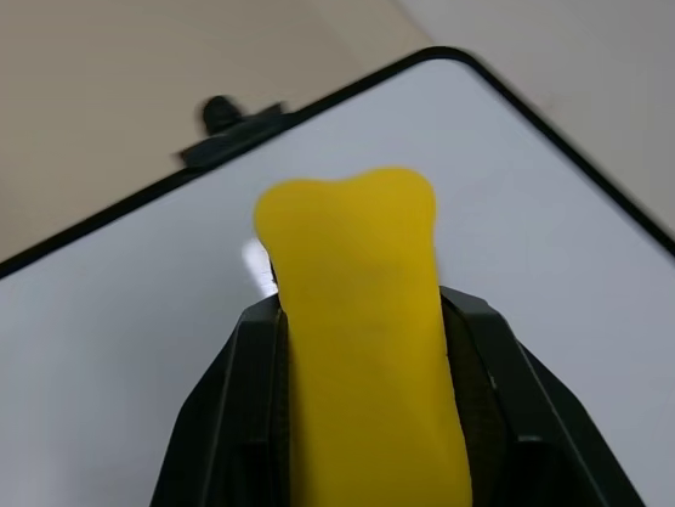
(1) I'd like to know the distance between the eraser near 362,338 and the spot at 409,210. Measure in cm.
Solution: 2.7 centimeters
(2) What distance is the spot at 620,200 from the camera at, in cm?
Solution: 13.7 centimeters
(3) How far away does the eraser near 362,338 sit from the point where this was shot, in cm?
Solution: 8.3 centimeters
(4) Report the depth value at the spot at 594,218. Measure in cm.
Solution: 11.3 centimeters
